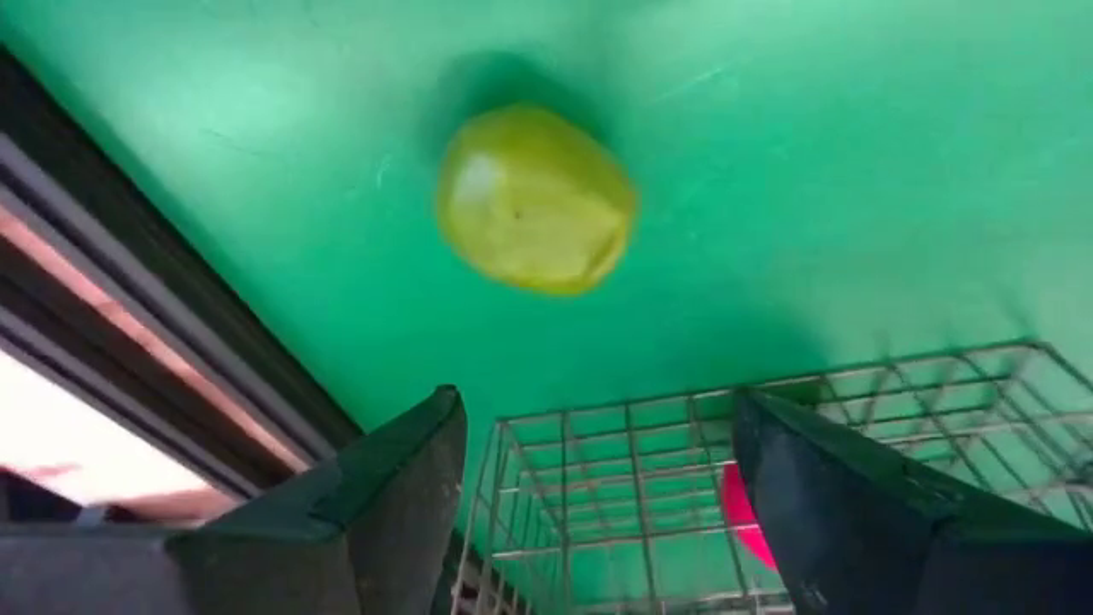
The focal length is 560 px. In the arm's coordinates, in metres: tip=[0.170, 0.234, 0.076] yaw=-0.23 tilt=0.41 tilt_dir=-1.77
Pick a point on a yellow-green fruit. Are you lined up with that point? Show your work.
Yellow-green fruit: at (537, 199)
Spot straight below the gripper: (589, 278)
Error right in the picture ≈ -0.012 m
Error up in the picture ≈ 0.022 m
Picture right, in the arm's axes = (cos(yaw), sin(yaw)) = (cos(-0.23), sin(-0.23)) = (0.974, -0.228)
Picture up, in the arm's axes = (-sin(yaw), cos(yaw)) = (0.228, 0.974)
Move = error right × picture right + error up × picture up = -0.012 × (0.974, -0.228) + 0.022 × (0.228, 0.974) = (-0.007, 0.024) m
New position = tip + move = (0.170, 0.234) + (-0.007, 0.024) = (0.163, 0.258) m
Distance to move = √((-0.007)² + 0.024²) = 0.025 m
Lined up (within 0.02 m)? 0.025 ≥ 0.02, so no
